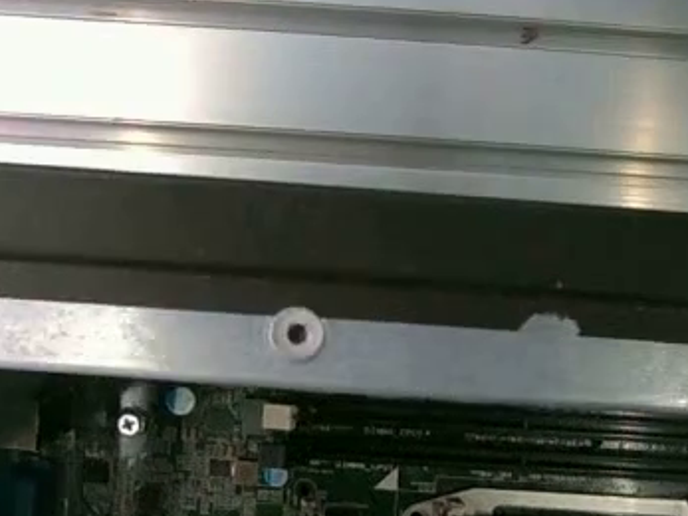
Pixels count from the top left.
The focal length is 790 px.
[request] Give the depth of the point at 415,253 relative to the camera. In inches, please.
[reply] 2.8 inches
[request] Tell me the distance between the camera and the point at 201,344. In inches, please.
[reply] 2.8 inches
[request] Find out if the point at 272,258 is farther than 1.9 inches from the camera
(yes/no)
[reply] yes
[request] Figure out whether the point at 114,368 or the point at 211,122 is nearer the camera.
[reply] the point at 114,368
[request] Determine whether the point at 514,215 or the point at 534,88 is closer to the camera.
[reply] the point at 514,215
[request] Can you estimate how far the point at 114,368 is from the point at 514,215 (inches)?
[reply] 1.5 inches
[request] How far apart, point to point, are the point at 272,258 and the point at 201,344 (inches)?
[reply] 0.4 inches
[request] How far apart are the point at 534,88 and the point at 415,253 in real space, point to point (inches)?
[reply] 7.6 inches
